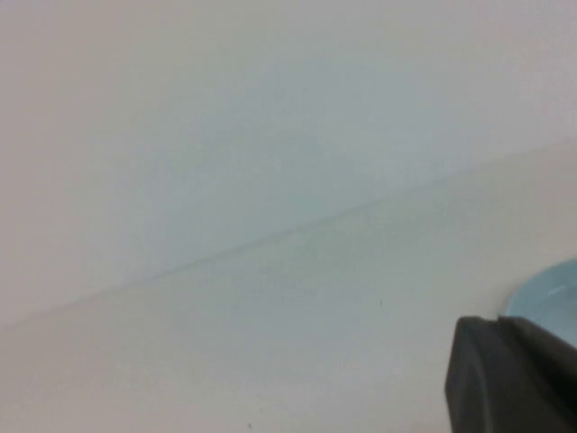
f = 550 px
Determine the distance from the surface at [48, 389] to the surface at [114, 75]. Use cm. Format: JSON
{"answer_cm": 30.9}
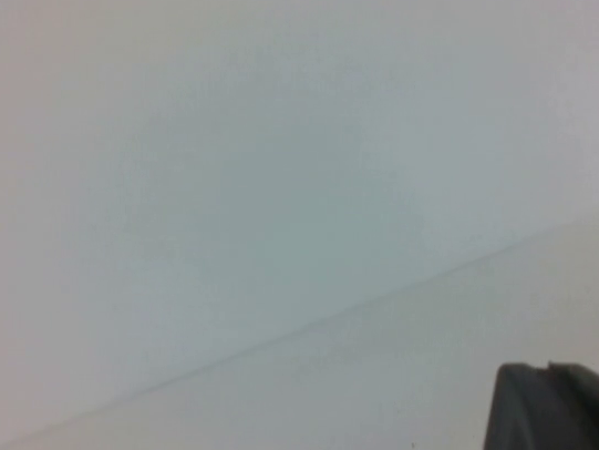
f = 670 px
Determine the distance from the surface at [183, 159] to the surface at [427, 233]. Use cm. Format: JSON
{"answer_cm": 25.5}
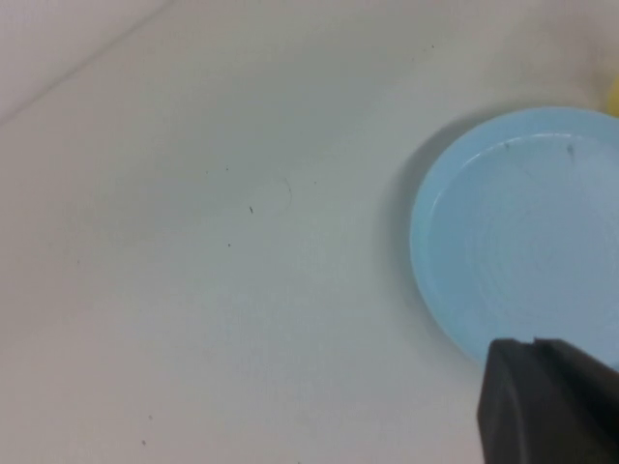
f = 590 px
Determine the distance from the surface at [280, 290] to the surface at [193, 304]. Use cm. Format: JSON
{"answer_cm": 6.0}
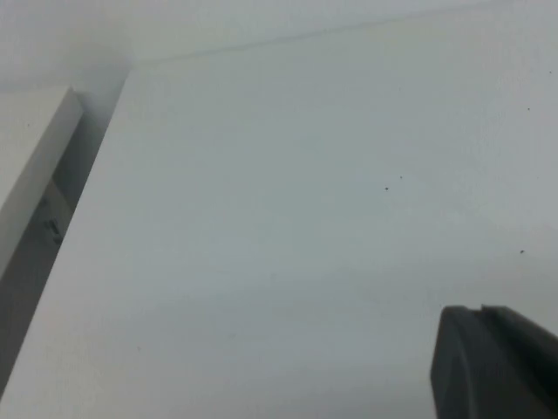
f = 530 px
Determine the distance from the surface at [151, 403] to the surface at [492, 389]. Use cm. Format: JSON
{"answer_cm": 22.0}
